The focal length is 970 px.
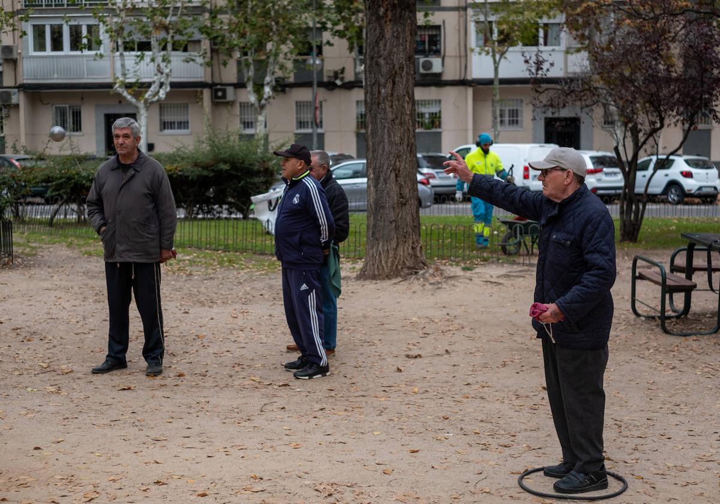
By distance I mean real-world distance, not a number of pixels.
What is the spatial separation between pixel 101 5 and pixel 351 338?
2654 cm

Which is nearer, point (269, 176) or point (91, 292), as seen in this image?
point (91, 292)

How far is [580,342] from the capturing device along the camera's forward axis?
16.9 feet

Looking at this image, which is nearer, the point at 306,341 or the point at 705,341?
the point at 306,341

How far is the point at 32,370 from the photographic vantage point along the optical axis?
8.24 metres

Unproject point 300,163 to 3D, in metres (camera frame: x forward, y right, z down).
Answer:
(7.82, -0.48, -0.71)

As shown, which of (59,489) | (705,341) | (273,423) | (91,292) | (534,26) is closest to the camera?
(59,489)

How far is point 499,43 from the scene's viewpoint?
3722 centimetres

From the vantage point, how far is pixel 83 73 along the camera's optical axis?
4356 centimetres

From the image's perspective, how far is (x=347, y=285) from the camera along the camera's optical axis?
1277 centimetres

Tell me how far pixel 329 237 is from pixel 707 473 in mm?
3577

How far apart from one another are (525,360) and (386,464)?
10.7 feet

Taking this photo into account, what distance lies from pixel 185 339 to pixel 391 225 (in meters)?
4.01

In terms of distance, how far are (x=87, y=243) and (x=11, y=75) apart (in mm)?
29813

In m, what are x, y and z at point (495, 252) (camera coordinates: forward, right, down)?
(15.92, 2.22, 0.00)

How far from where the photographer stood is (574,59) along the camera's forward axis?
137 feet

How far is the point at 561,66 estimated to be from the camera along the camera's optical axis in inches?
1687

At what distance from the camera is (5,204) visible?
1438cm

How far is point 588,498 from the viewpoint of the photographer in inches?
203

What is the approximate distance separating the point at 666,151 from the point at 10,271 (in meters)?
34.0

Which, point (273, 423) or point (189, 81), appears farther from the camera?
point (189, 81)

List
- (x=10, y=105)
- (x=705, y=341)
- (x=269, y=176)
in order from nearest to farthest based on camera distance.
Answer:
(x=705, y=341), (x=269, y=176), (x=10, y=105)

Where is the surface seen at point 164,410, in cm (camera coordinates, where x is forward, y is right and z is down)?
(698, -141, 114)
